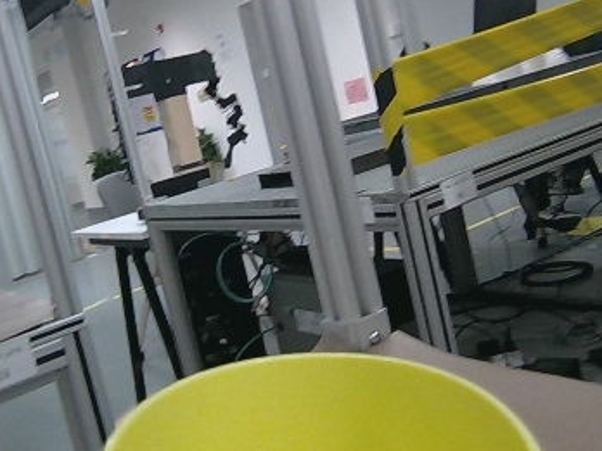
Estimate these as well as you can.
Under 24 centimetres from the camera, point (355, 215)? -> no
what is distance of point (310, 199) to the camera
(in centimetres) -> 55.8
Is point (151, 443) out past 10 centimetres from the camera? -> yes
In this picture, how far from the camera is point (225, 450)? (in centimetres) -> 15.6
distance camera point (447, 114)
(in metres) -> 1.505
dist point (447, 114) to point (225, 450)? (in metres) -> 1.402
